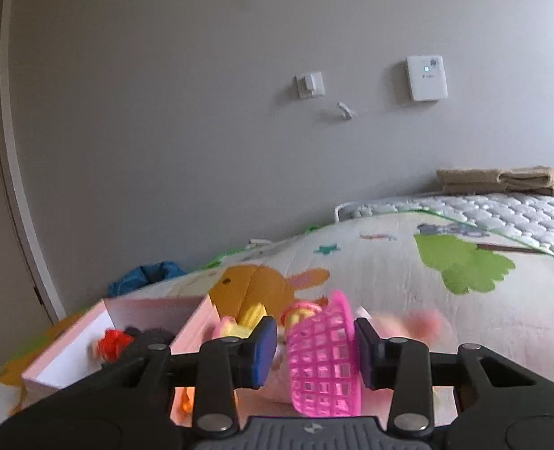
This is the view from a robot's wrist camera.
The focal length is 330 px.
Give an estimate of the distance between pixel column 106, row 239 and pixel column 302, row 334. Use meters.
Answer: Roughly 1.47 m
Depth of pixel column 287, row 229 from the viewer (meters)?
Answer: Roughly 1.22 m
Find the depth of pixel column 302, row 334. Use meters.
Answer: Roughly 0.13 m
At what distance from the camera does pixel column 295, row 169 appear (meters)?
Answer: Roughly 1.16 m
